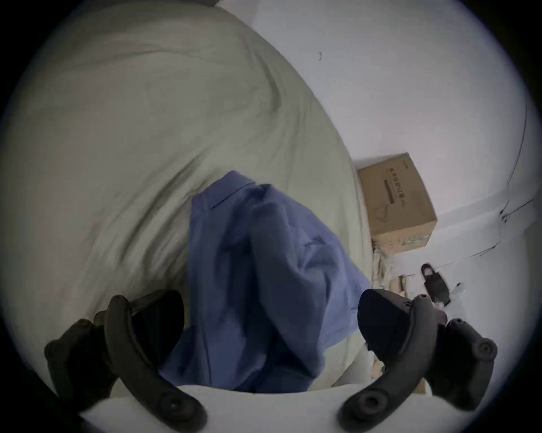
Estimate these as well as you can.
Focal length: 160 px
Seen from the camera, the surface at (x=140, y=194) lies at a depth of 0.075 meters.
From the surface at (x=172, y=171) to the surface at (x=335, y=206) it is 0.352 meters.
Straight-line distance, the surface at (x=180, y=114) to the surface at (x=369, y=216): 1.157 meters.
The surface at (x=335, y=206) has a depth from the camera of 0.366 meters.
Relative to the camera, the surface at (x=369, y=216) sits at a depth of 0.979 meters.
